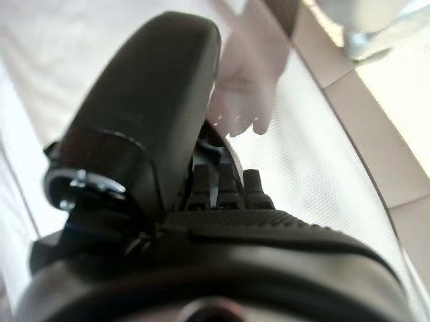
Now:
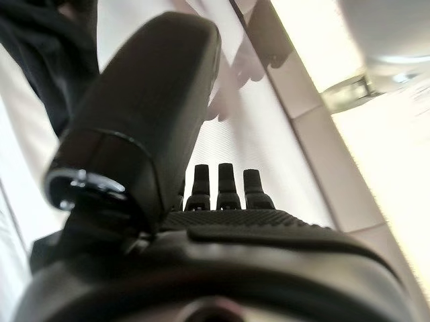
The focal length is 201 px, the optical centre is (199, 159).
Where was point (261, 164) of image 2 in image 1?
[302, 137]
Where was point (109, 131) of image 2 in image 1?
on the gripper
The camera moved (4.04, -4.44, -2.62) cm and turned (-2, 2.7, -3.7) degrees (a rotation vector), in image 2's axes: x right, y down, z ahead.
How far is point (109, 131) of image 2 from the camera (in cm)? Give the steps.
In image 1: it moves with the camera, so can't triangulate
Depth by eye: about 5.4 cm
